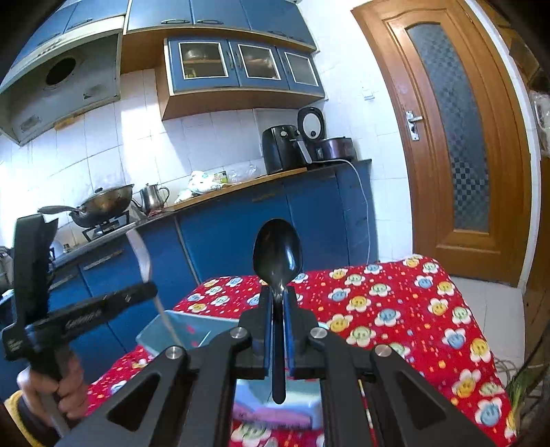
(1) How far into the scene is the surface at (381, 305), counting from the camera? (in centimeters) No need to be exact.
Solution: About 29 cm from the camera.
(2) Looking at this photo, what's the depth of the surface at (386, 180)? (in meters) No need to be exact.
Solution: 1.23 m from the camera.
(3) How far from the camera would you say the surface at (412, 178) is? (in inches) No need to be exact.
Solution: Close to 41 in.
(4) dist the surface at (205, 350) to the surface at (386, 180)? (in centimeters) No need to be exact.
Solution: 146 cm
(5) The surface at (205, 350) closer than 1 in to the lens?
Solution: Nope
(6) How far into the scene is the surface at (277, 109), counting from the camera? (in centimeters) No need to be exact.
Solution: Roughly 138 cm from the viewpoint.
